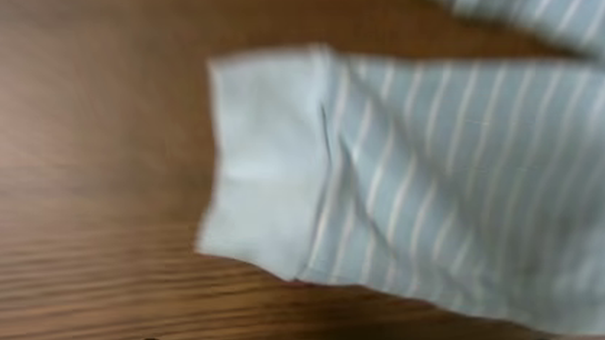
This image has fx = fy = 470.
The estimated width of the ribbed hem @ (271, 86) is 0.036 m.
